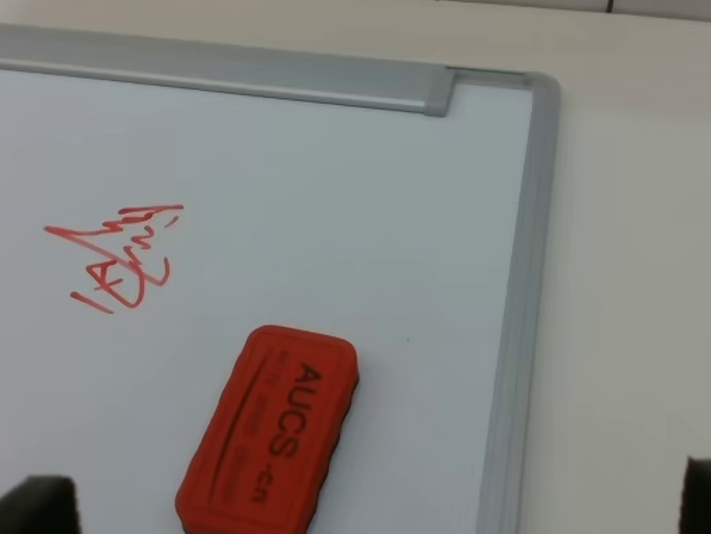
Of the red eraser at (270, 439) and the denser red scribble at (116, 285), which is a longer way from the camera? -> The denser red scribble.
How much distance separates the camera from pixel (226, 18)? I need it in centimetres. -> 65.9 centimetres.
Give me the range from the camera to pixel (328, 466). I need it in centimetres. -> 39.4 centimetres.
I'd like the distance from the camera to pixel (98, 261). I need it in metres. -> 0.495 metres.
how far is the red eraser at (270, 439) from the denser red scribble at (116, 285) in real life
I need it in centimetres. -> 15.3 centimetres.
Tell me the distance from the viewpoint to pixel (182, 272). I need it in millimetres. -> 487 millimetres.
